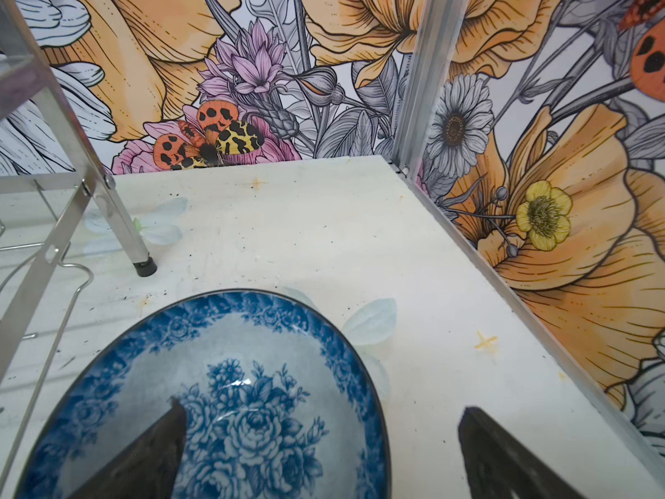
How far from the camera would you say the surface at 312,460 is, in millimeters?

124 mm.

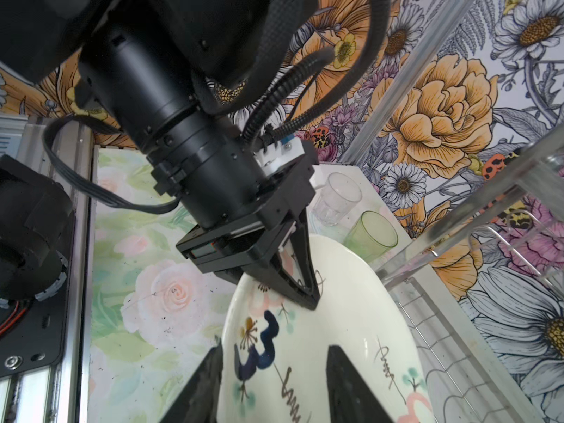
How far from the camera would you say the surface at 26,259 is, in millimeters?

183 mm.

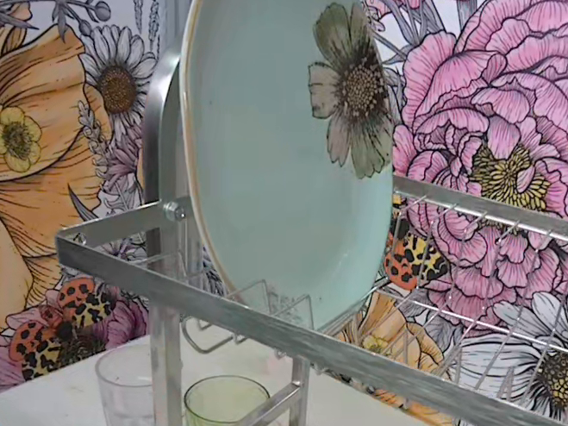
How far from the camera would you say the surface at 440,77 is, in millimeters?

686 mm.

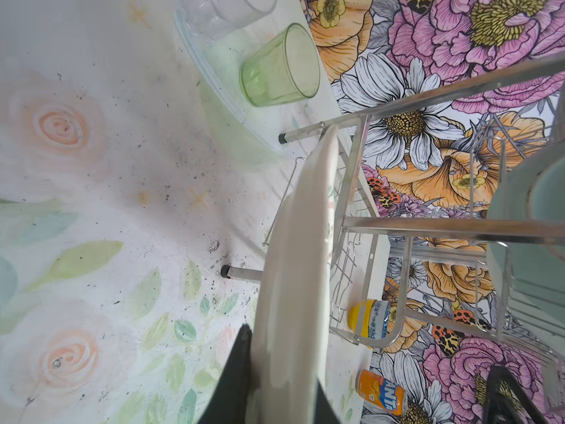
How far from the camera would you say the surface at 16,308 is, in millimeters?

164 mm.

